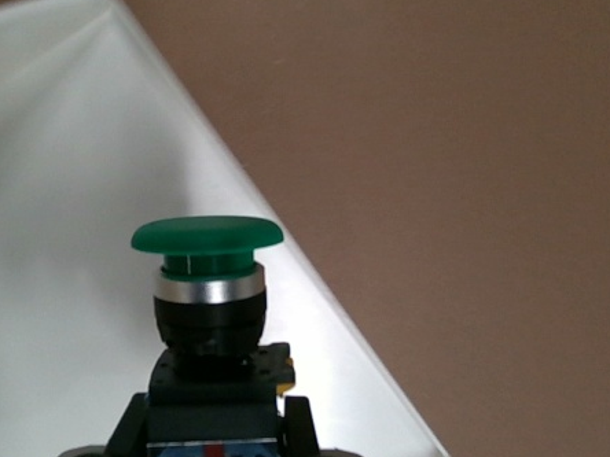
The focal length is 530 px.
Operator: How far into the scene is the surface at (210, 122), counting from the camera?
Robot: 24.6 cm
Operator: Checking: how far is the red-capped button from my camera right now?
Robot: I don't see any red-capped button in this image.
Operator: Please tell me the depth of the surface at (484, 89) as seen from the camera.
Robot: 28.4 cm
